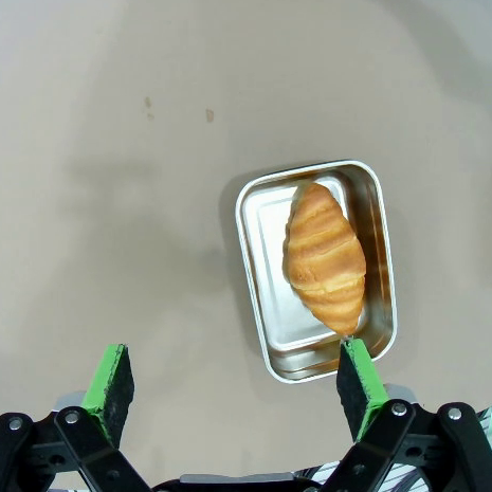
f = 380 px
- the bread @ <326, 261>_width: 6.9 cm
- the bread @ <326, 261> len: 12.4 cm
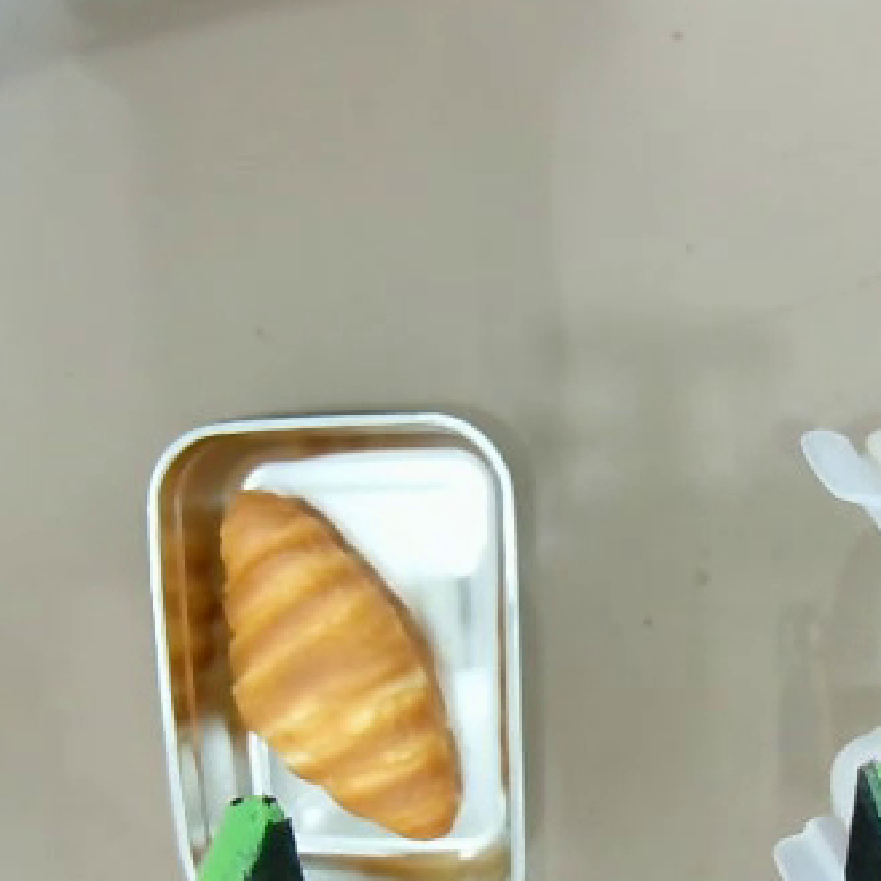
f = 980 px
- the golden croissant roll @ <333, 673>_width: 7.0 cm
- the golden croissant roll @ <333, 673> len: 12.7 cm
